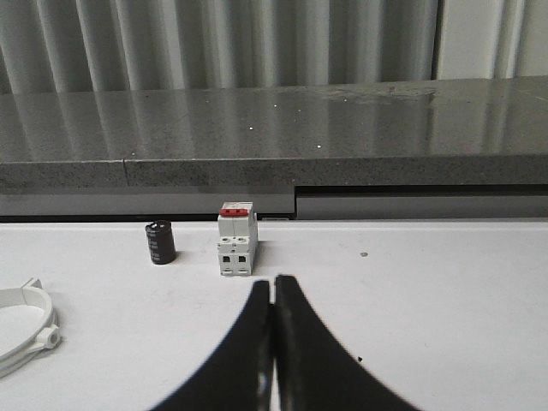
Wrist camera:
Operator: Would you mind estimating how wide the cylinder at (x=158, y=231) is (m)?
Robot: 0.029 m.
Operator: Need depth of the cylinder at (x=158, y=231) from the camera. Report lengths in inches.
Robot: 19.4 in.
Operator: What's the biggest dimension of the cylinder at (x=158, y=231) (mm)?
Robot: 52 mm.
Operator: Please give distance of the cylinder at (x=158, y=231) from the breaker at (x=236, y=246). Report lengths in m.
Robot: 0.099 m.
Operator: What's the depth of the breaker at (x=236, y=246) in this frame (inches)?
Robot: 18.3 in.
